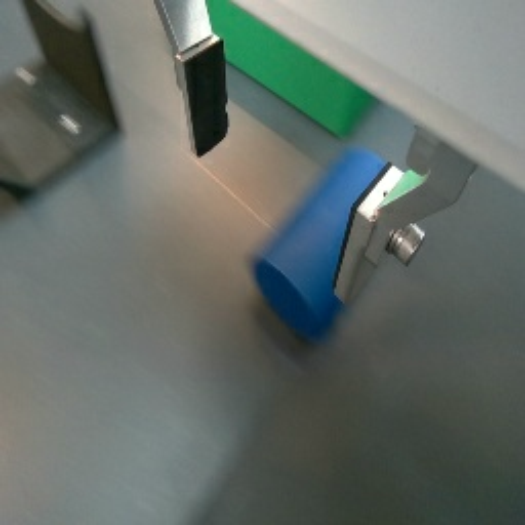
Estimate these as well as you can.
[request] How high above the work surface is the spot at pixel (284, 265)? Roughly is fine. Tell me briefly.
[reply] The spot at pixel (284, 265) is 0.03 meters above the work surface.
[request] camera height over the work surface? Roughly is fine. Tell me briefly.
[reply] The lens's height over the work surface is 0.18 meters.
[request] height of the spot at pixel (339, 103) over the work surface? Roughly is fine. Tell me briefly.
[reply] Relative to the work surface, the height of the spot at pixel (339, 103) is 0.02 meters.
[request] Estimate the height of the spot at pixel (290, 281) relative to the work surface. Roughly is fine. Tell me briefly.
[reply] Measured up from the work surface, the spot at pixel (290, 281) is at 0.03 meters.
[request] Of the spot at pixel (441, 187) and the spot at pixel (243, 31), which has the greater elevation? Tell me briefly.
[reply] The one that's higher is the spot at pixel (441, 187).
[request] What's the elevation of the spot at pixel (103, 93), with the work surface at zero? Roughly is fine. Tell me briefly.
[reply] Relative to the work surface, the height of the spot at pixel (103, 93) is 0.03 meters.
